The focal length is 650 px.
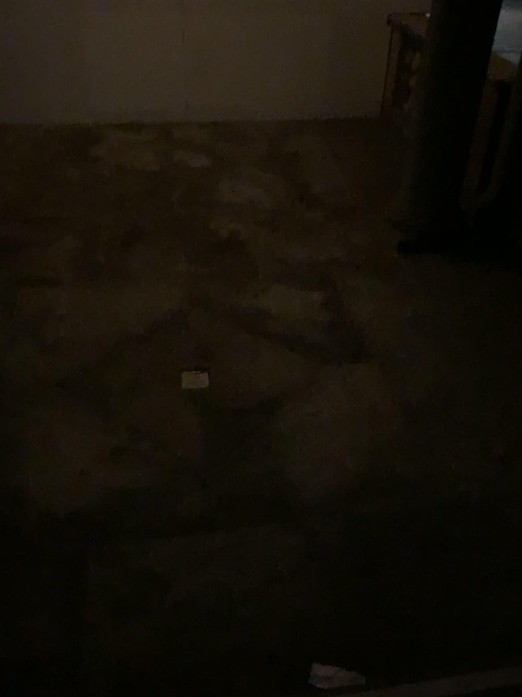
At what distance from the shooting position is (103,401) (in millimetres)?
3222

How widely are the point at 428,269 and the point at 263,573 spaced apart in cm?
265

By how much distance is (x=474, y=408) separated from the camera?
3.26 metres

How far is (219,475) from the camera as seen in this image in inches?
113

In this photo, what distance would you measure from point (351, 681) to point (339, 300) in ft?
7.95

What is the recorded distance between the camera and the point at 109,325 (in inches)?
148

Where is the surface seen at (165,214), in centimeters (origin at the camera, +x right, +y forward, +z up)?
(-74, 498, 103)

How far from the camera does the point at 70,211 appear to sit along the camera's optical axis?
16.3 ft

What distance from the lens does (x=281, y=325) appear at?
12.5 ft

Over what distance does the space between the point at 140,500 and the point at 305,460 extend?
0.75 m

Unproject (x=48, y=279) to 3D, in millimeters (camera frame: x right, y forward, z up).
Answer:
(-1356, 4148, 442)

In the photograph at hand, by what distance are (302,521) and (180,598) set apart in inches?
23.0

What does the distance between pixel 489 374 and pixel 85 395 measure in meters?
2.12

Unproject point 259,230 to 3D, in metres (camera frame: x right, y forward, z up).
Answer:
(-0.01, 4.82, 0.88)

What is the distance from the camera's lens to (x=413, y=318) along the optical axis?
12.8ft

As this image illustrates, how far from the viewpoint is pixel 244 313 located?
12.9 ft

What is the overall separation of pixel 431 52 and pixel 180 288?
2123 millimetres

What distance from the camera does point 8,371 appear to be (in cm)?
338
